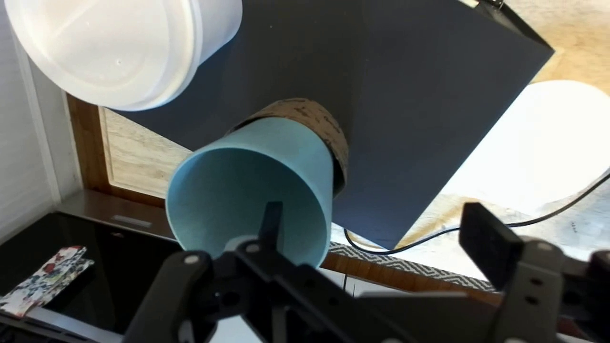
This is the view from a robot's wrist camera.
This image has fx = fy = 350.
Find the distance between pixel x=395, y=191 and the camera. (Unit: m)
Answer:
That's 0.291m.
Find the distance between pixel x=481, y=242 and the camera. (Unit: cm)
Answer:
14.3cm.
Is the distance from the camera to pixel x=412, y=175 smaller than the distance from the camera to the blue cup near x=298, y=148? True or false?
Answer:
false
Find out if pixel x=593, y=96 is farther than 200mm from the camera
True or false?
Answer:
true
